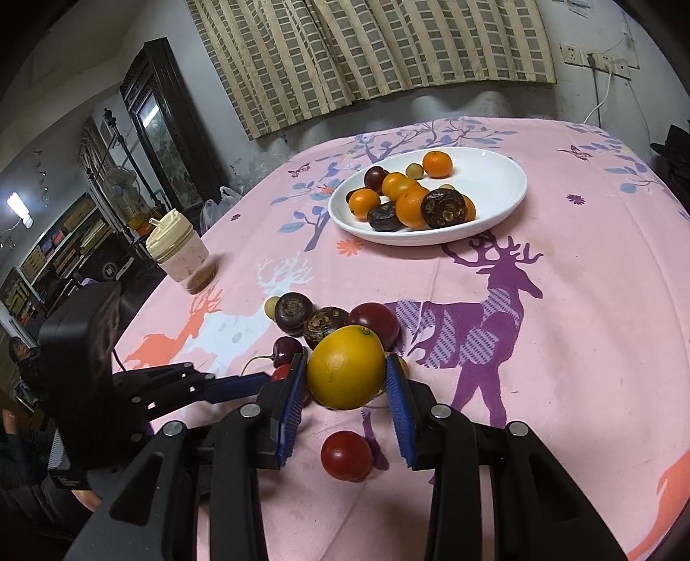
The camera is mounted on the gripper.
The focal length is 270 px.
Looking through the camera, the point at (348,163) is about 50.6 centimeters away.
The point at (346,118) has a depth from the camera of 99.8 centimeters.
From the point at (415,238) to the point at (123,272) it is 402.2 centimeters.
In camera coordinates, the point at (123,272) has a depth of 271.4 centimeters.
